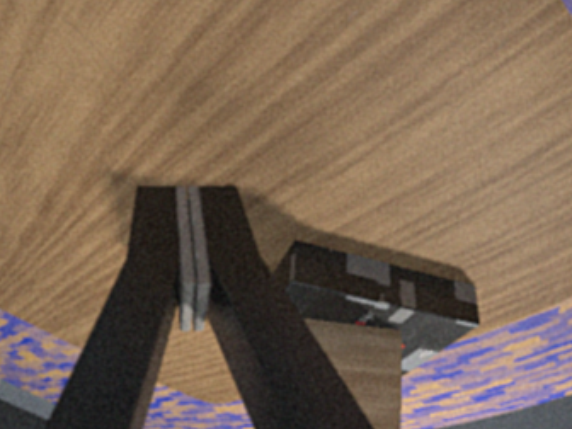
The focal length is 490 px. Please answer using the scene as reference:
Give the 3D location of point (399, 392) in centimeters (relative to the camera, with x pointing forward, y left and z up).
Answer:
(26.0, -6.7, -9.7)

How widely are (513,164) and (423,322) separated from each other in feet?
0.35

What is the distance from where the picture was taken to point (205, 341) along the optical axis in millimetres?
382

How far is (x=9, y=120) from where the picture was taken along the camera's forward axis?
8.12 inches

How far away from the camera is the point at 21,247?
11.68 inches

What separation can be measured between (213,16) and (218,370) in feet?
1.12

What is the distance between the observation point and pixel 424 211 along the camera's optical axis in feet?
0.80

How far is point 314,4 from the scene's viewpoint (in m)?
0.16

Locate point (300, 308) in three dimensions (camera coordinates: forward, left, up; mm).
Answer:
(270, -9, -52)

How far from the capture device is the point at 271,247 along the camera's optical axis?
0.27 meters

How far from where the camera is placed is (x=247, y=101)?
0.20m

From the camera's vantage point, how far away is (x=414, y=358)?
31.6cm

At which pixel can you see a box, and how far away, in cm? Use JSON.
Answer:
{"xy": [378, 298], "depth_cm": 26.2}
